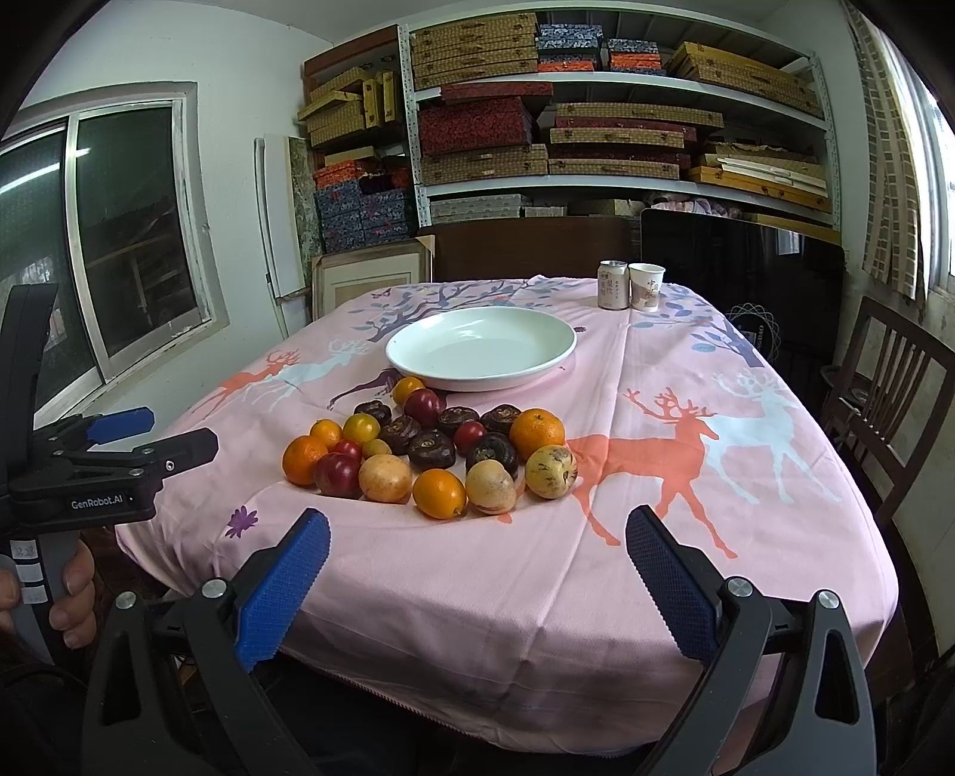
depth from camera for the speckled yellow fruit at (548, 473)
Measure in mm. Leave out the unit.

257

More than 60mm wide: is that true of the orange at (439, 496)?

no

I'm curious how wide the speckled yellow fruit at (548, 473) is. Measure in mm. Leave out the unit.

40

camera to the drink can at (612, 273) distance pls
Measure in mm. Leave out the unit.

630

Give me the direct distance from the speckled yellow fruit at (548, 473) to the white plate at (476, 348). Measure in mm. Leave out the unit.

305

